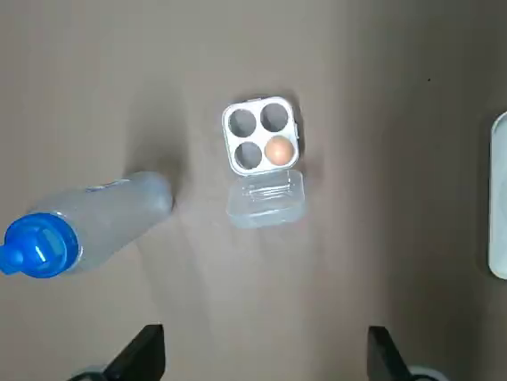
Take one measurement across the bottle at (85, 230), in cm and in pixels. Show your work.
True size: about 8.5 cm
Edges: (75, 190), (94, 266)
Size in the image = sqrt((94 - 75)^2 + (266 - 190)^2) = 78 px
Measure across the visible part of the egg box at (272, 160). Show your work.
True size: about 10.1 cm
Edges: (230, 165), (297, 158)
Size in the image = sqrt((297 - 230)^2 + (165 - 158)^2) = 67 px
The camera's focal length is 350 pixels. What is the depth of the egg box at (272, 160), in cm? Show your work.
Distance from the camera = focal length * true size / size in the image = 350 * 10.1 / 67 = 52.8 cm
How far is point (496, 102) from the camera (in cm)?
50.3
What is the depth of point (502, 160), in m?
0.518
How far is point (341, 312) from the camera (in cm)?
59.5
